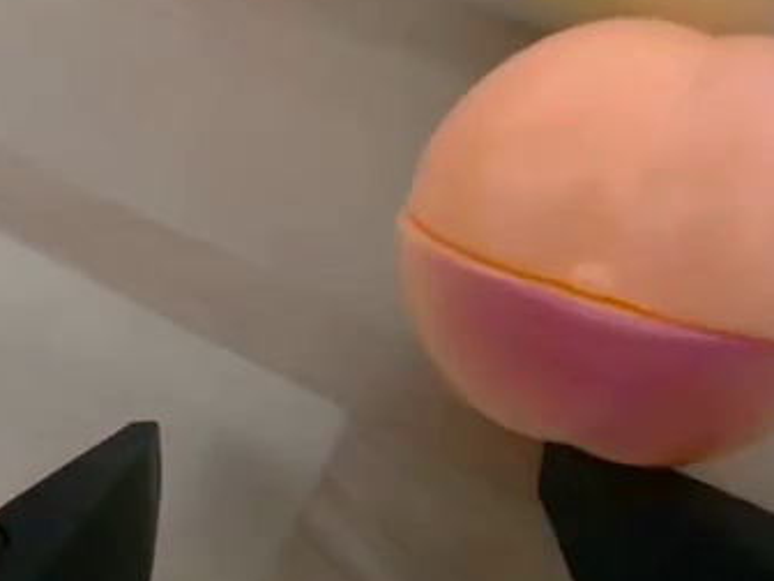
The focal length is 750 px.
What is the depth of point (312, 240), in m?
0.12
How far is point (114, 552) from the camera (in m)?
0.08
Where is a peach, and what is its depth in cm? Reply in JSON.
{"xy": [664, 238], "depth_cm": 7.0}
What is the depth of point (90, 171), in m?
0.13
